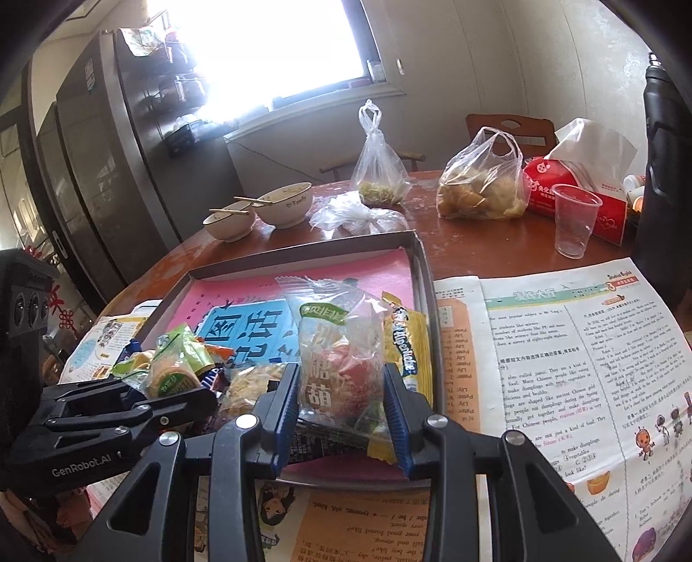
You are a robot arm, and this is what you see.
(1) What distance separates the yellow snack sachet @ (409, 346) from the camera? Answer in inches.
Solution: It's about 5.3 inches away.
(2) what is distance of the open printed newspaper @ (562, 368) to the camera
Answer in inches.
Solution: 5.5 inches.
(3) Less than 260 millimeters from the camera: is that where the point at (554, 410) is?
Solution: yes
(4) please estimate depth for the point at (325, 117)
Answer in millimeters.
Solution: Looks like 1024 millimeters.
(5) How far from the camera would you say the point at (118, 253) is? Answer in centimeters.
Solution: 86.1 centimeters, roughly.
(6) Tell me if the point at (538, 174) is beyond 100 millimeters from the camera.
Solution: yes
